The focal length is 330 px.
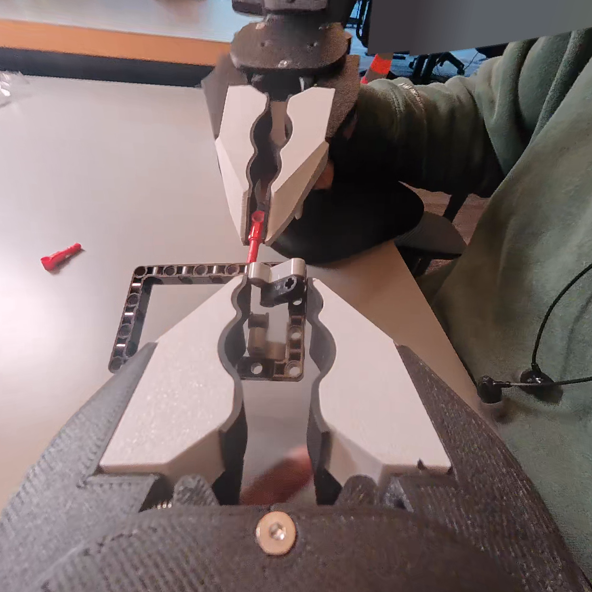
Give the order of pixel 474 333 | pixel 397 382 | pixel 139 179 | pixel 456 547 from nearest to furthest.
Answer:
pixel 456 547 < pixel 397 382 < pixel 474 333 < pixel 139 179

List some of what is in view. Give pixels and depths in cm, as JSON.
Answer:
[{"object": "pin", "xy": [255, 235], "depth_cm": 16.5}]

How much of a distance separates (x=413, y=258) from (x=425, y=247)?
0.070 feet

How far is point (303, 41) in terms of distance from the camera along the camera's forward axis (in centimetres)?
20.7

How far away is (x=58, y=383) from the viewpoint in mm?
177

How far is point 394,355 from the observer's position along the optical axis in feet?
0.30

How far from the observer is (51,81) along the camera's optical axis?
0.49 metres

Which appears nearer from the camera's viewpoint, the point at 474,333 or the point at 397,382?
the point at 397,382

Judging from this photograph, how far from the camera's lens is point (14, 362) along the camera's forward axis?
0.18 metres

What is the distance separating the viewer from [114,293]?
228 mm

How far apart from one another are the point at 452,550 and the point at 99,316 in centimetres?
22.8

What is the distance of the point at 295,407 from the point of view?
0.615ft

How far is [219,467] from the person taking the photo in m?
0.07

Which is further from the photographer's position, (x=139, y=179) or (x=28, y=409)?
(x=139, y=179)

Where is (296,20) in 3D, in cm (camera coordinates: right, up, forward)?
(0.0, 17.3, 21.6)

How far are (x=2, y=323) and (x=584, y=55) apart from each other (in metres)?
0.42

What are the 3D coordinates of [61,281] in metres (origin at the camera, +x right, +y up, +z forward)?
(-0.171, 0.009, 0.228)

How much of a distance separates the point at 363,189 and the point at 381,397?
30.1 centimetres
